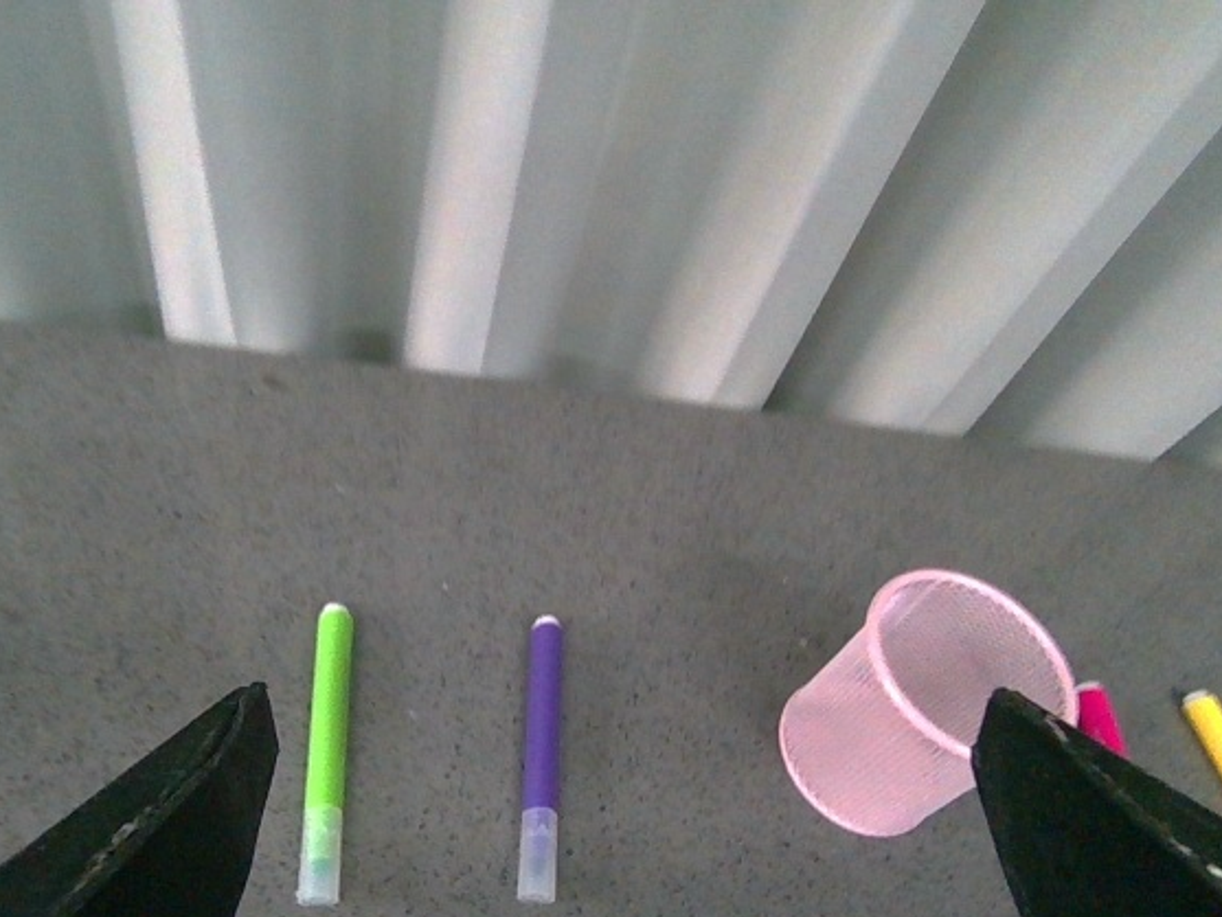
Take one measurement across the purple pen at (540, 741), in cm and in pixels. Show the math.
Real size: about 13.1 cm
Opposite edges: (536, 900), (544, 617)
Apparent size = sqrt((544 - 536)^2 + (900 - 617)^2) = 283 px
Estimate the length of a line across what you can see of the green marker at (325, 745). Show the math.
Real size: about 13.3 cm
Opposite edges: (317, 905), (333, 603)
Apparent size = sqrt((333 - 317)^2 + (905 - 603)^2) = 302 px
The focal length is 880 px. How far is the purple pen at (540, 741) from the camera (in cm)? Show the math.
Depth = focal length * real size / apparent size = 880 * 13.1 / 283 = 40.7 cm
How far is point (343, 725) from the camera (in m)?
0.379
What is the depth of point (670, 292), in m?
0.552
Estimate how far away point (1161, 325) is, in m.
0.570
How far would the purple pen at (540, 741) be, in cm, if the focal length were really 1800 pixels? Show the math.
Depth = focal length * real size / apparent size = 1800 * 13.1 / 283 = 83.3 cm
